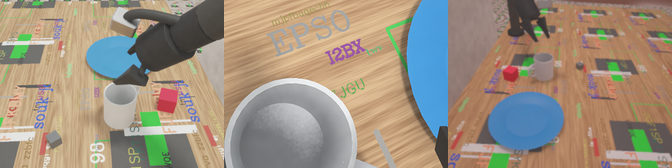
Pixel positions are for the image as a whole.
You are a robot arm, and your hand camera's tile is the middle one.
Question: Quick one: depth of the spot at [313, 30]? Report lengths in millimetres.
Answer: 261 millimetres.

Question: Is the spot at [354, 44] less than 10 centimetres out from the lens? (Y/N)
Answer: N.

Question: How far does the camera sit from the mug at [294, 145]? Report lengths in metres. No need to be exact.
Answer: 0.23 metres.

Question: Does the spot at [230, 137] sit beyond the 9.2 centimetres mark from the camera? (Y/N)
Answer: Y.

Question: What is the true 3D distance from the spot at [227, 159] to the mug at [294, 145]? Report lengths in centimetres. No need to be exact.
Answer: 9 centimetres.

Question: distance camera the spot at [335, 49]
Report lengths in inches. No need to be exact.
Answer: 10 inches.

